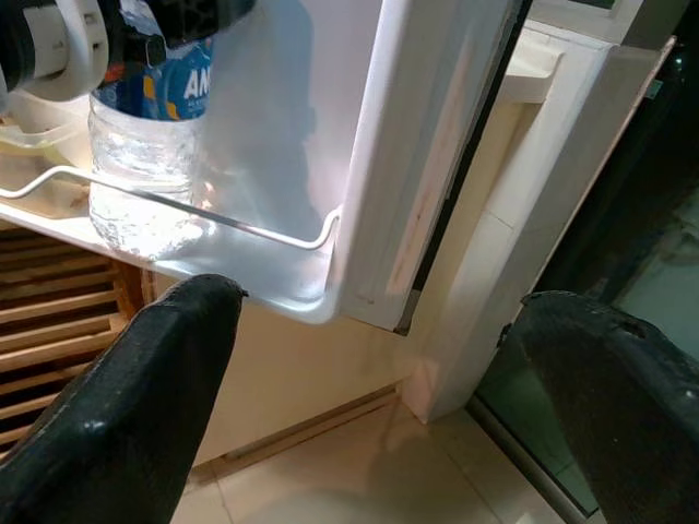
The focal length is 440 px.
1. What distance separates the point at (488, 338) from the blue label located at (187, 85)? Tell me briefly.
Around 822 millimeters.
2. Which one is deeper in the image, the blue label located at (187, 85) or the point at (46, 51)? Answer in a sentence.
The farther one is the blue label located at (187, 85).
3. Given the point at (31, 435) and the point at (452, 128), return the one farther from the camera. Answer in a sentence.
The more distant is the point at (452, 128).
4. Given 200 millimeters, is the point at (469, 80) nearer the camera than that?
No.
5. Where along the depth axis is the point at (367, 432), counting from the camera? Tell me briefly.
Looks like 939 millimeters.
